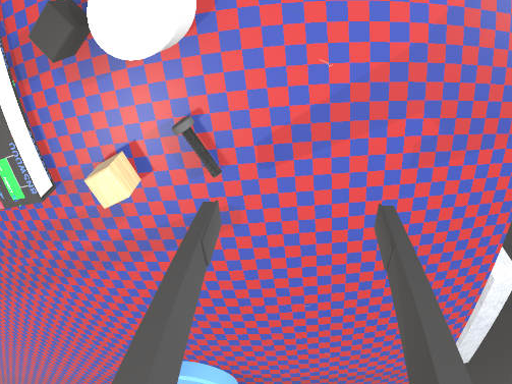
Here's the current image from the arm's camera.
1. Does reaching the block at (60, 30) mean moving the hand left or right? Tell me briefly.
Left.
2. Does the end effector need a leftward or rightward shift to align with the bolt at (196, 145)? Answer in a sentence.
For the bolt at (196, 145), it's left.
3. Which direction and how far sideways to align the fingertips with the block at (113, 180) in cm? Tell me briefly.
Close to 9.4 cm left.
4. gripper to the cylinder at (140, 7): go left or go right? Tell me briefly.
left
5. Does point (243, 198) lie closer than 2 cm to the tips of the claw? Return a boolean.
false
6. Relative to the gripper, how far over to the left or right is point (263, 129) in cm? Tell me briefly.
Probably 1.8 cm left.
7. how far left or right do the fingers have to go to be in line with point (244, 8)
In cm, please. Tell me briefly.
Just about 2.4 cm left.
